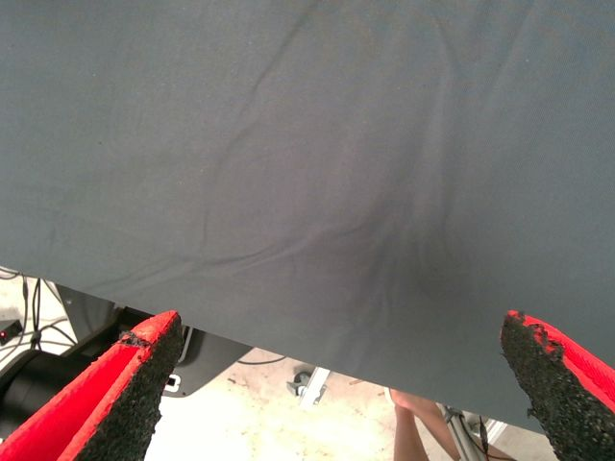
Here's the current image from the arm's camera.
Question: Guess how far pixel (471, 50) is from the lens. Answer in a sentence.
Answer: Relative to the camera, pixel (471, 50) sits at a depth of 25.5 cm.

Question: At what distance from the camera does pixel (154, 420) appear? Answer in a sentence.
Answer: The range from the camera to pixel (154, 420) is 8.2 cm.

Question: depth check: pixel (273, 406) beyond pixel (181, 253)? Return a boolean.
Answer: true

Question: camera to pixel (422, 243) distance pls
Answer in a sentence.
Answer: Pixel (422, 243) appears at a camera distance of 30.1 cm.

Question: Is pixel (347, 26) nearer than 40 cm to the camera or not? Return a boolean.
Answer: true

